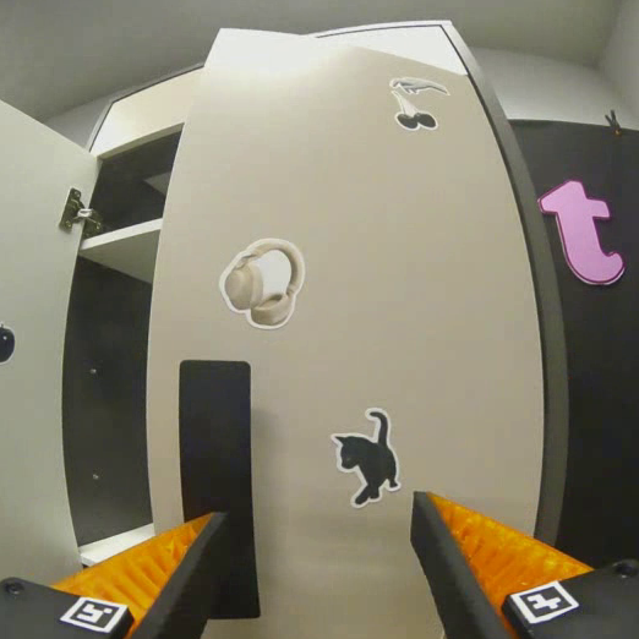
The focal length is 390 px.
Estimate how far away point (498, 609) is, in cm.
6.4
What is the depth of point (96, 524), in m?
0.407
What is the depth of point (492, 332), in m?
0.228
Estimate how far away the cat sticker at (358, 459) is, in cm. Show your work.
Actual size ~ 3.5 cm
Opposite edges: (336, 464), (395, 452)
Size in pixels = sqrt((395 - 336)**2 + (464 - 452)**2) = 60 px
Depth = focal length * actual size / size in pixels = 390 * 3.5 / 60 = 22.8 cm
